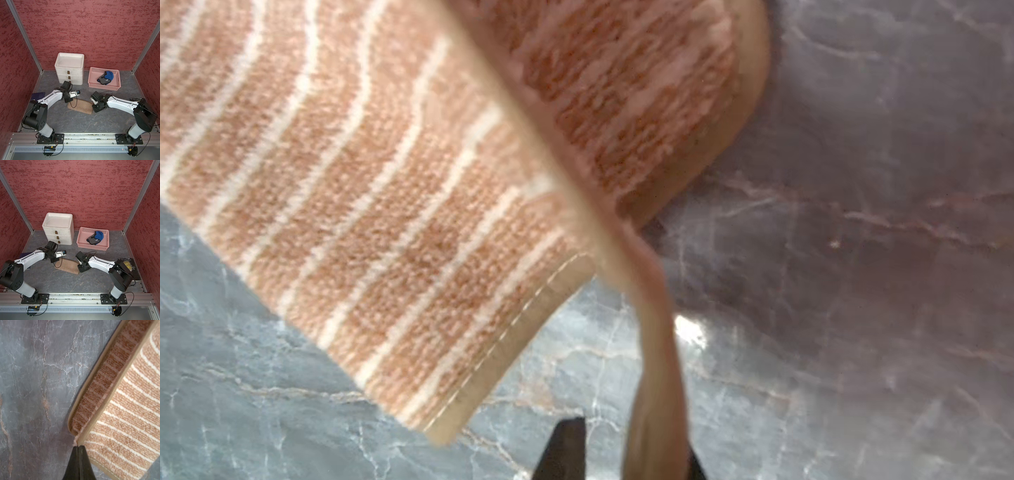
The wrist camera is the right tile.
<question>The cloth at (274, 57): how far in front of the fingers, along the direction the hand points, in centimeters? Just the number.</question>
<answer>4.5</answer>
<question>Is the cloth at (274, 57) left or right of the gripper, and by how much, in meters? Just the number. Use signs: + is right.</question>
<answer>-0.078</answer>
